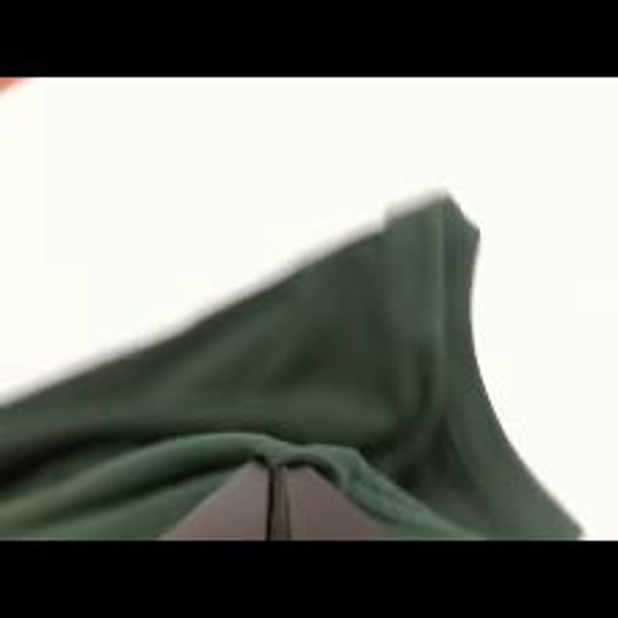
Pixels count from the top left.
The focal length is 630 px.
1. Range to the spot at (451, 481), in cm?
That's 32.1 centimeters.
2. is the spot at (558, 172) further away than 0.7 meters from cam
Nope.
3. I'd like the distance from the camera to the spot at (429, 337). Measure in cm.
The depth is 33.0 centimeters.
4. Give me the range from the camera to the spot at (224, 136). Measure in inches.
I'd say 15.7 inches.
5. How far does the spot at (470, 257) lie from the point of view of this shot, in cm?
Estimated at 33.1 centimeters.
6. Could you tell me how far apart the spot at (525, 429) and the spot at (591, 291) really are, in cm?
About 7.4 centimeters apart.
